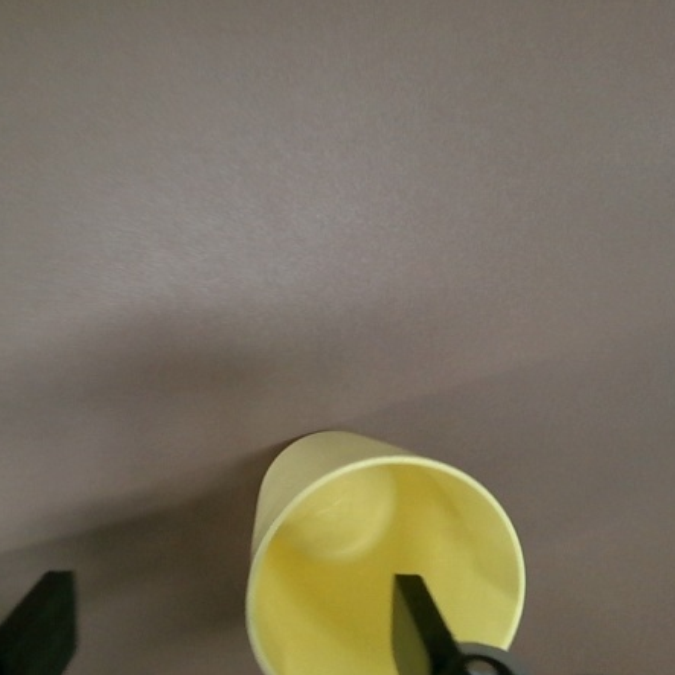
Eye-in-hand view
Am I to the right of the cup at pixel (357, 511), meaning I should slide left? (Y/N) N
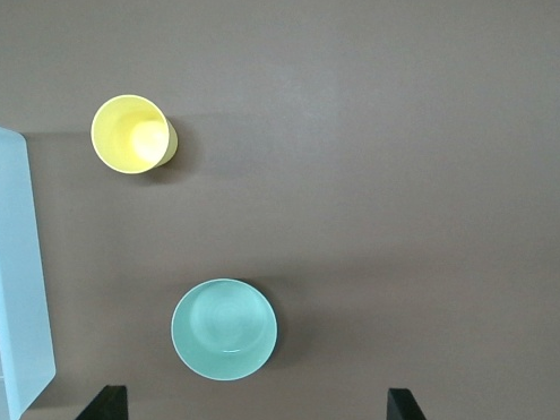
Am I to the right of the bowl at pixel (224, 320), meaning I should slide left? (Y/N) Y
